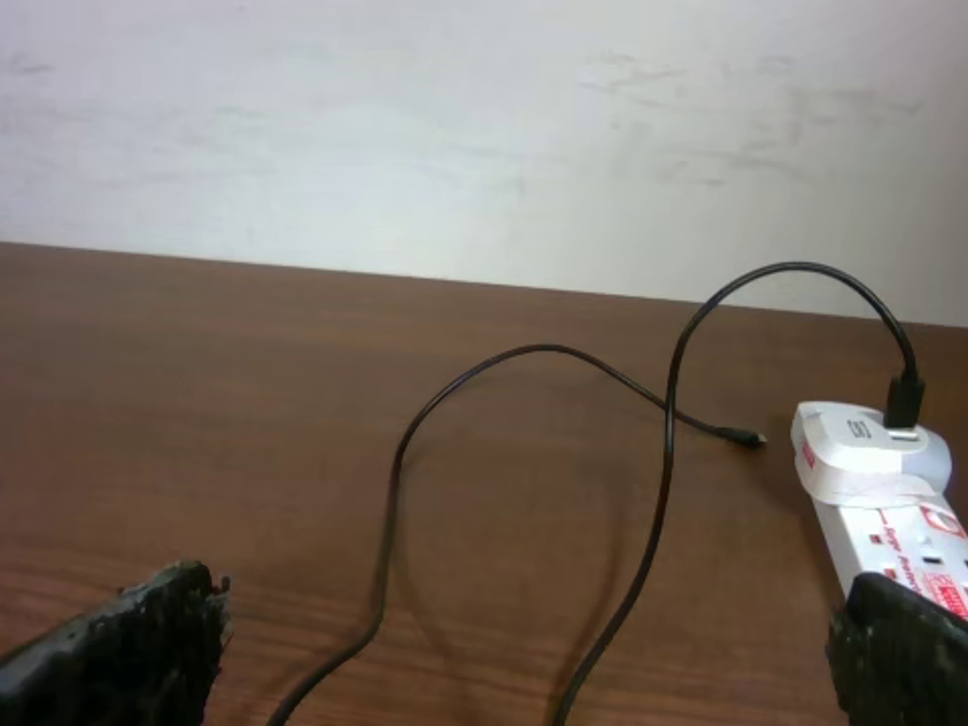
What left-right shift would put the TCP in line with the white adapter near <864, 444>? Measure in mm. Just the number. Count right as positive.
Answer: +166
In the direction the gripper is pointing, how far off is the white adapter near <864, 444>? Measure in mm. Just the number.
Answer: 214
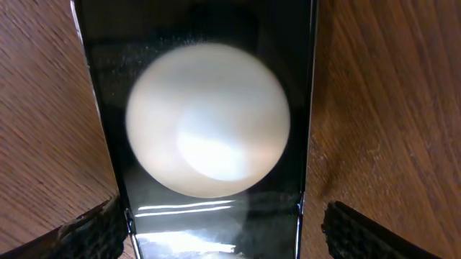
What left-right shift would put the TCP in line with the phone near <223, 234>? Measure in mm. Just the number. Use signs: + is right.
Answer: -2
